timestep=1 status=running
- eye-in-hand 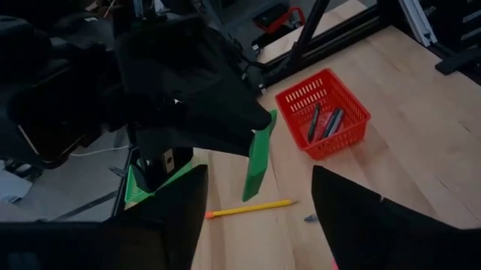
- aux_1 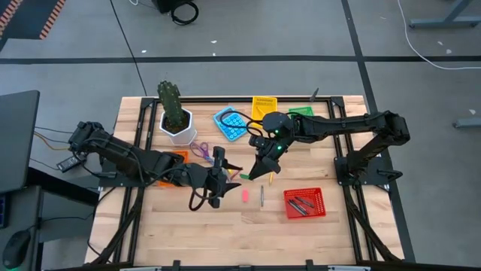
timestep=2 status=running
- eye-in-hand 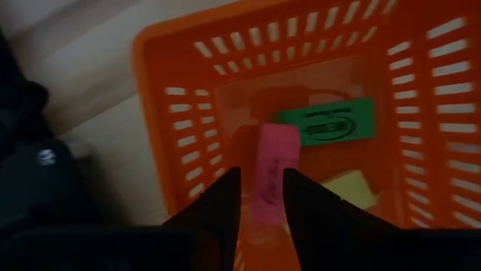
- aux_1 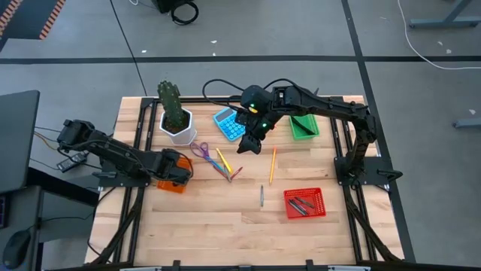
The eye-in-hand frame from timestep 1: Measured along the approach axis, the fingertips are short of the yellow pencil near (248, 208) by twenty-five centimetres.
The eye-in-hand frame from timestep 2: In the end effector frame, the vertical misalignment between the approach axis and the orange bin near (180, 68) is five centimetres up.
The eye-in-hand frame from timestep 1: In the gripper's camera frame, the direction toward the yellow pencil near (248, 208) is down.
